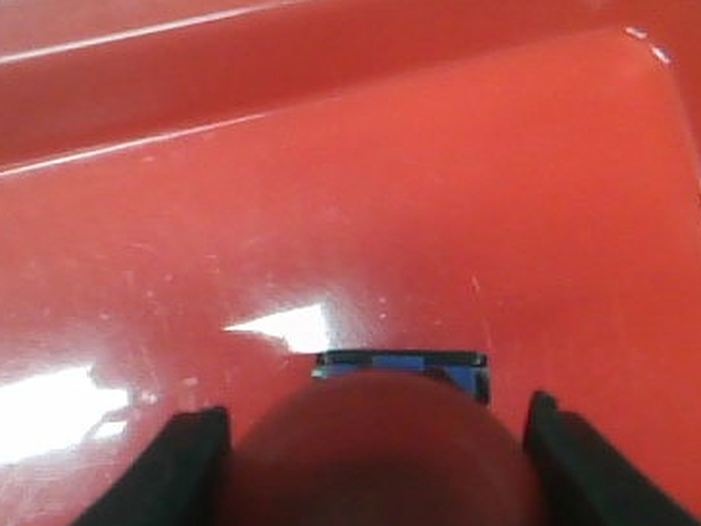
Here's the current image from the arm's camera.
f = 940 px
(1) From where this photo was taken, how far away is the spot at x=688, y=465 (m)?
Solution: About 0.208 m.
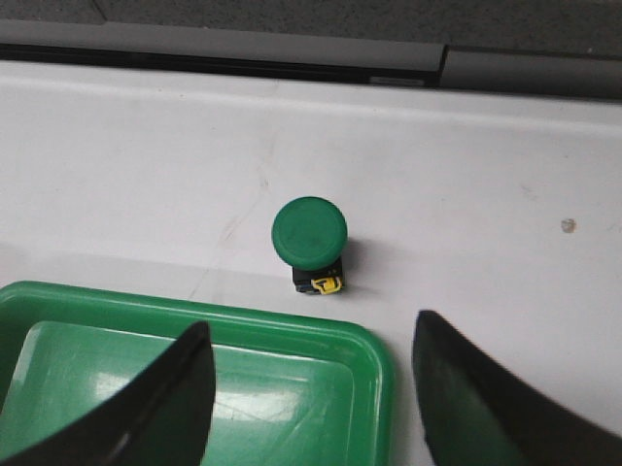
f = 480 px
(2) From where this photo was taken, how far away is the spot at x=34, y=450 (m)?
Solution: About 0.065 m.
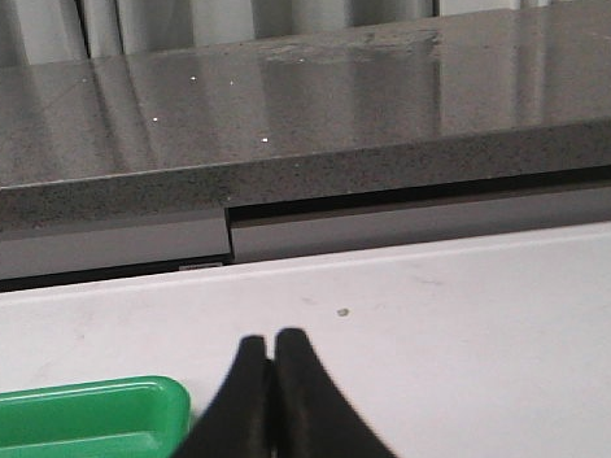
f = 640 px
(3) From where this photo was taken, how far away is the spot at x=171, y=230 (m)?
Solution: About 0.552 m.
